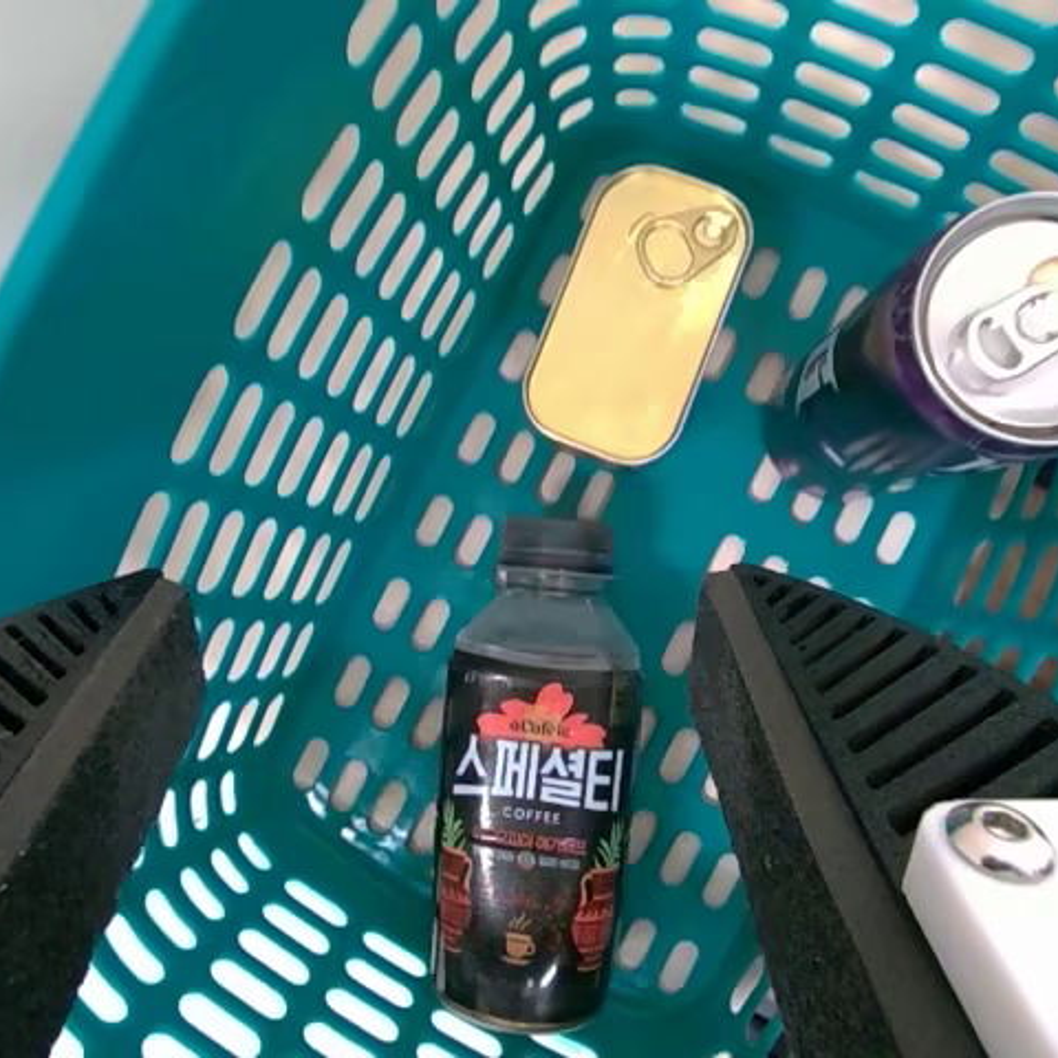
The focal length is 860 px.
- For this image, determine the depth of the dark drink can. (Unit: meters) Number only. If it isn't there, say n/a.
= 0.184
- Can you see a gold flat tin? (yes/no)
= yes
- Is there a teal basket in view? (yes/no)
= yes
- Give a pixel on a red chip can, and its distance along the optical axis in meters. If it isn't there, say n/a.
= n/a
- Where in the image can you see a coffee bottle? If it isn't there, say n/a.
= [536, 827]
